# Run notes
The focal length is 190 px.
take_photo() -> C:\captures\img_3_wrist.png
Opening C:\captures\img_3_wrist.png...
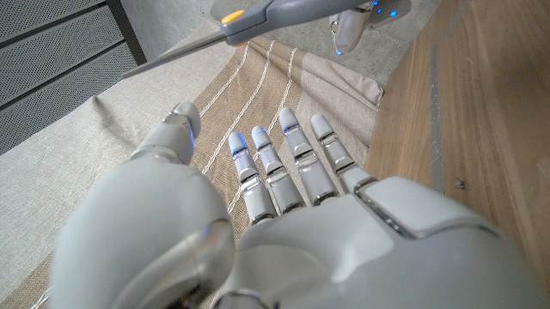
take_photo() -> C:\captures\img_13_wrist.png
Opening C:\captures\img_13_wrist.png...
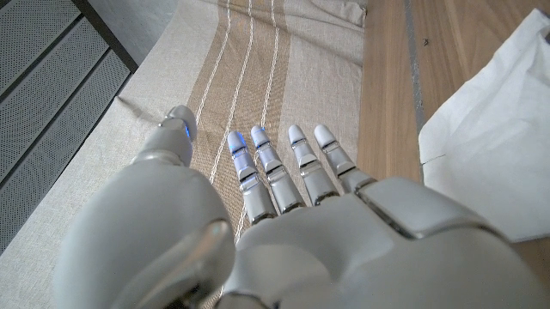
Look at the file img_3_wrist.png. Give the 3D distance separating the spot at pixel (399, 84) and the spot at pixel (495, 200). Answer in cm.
53.6 centimetres

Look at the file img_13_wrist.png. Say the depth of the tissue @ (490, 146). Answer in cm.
15.3 centimetres

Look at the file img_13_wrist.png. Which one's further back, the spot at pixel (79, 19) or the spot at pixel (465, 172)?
The spot at pixel (79, 19)

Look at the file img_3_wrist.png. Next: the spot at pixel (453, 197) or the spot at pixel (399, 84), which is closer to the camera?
The spot at pixel (453, 197)

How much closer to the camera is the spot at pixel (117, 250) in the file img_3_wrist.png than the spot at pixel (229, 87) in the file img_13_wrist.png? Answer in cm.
63.1 centimetres

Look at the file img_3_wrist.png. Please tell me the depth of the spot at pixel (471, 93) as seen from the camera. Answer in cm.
27.2 centimetres

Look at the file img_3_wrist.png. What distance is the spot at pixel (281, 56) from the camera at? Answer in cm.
83.1 centimetres

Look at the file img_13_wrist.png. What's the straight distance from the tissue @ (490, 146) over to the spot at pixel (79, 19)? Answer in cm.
183.1 centimetres

